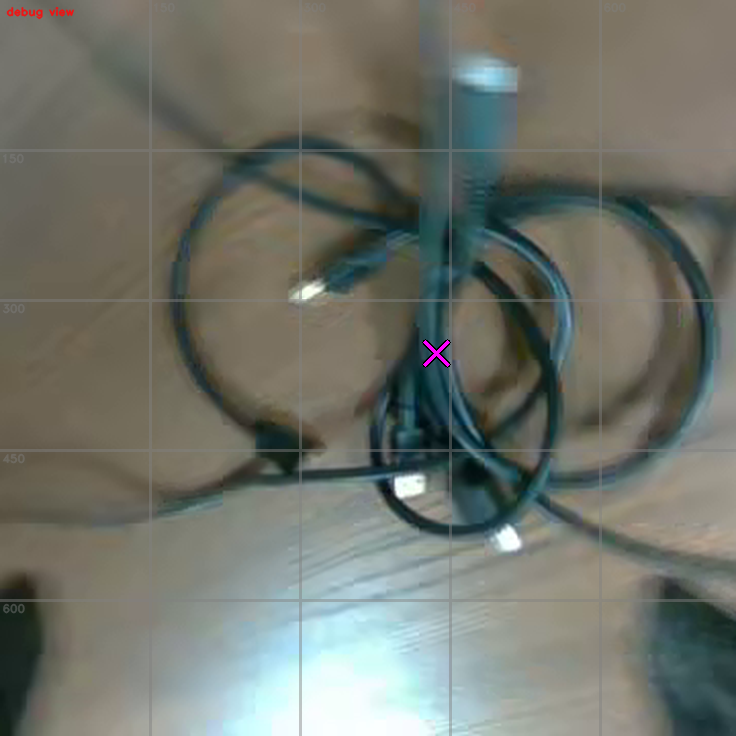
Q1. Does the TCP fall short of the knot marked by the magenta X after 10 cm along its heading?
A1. Yep.

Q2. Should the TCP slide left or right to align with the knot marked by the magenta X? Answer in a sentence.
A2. I'd say right.

